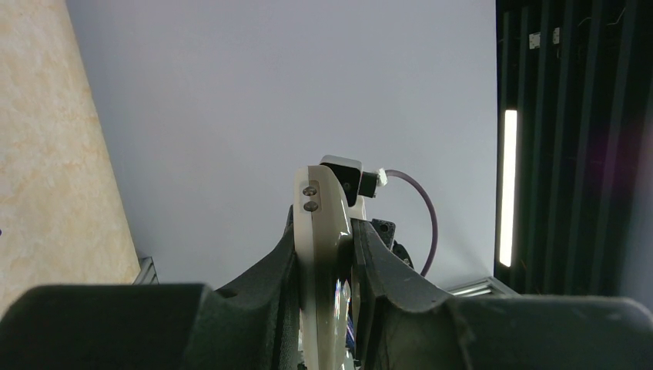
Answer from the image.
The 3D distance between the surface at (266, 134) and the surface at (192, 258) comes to 0.346 m.
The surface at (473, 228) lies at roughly 0.970 m from the camera.
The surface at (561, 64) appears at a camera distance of 1.833 m.
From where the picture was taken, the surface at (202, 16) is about 0.676 m away.
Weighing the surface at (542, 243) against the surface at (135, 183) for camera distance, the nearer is the surface at (135, 183).
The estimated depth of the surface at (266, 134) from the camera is 0.763 m.
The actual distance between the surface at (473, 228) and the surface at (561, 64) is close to 1.462 m.
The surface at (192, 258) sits 0.794 m from the camera.
